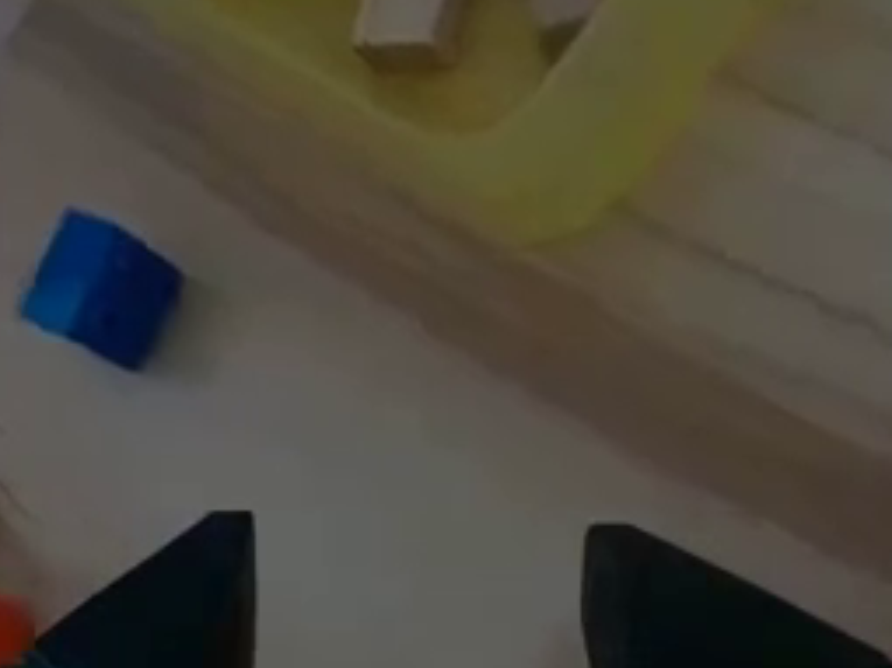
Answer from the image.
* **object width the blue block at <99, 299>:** 3.7 cm
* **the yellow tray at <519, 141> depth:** 21.9 cm
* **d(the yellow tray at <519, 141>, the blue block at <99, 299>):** 12.3 cm
